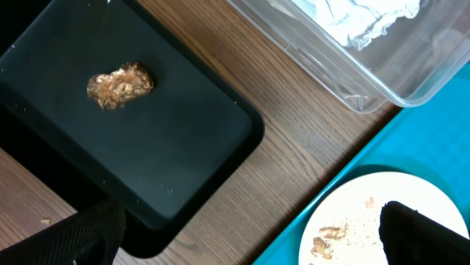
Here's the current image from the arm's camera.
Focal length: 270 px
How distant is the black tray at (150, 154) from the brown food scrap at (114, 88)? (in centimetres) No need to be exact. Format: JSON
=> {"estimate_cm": 8}
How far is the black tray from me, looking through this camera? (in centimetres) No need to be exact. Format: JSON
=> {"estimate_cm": 30}
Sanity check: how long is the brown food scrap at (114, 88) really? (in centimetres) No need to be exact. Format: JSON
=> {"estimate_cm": 6}
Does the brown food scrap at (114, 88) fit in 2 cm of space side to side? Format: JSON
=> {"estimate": false}
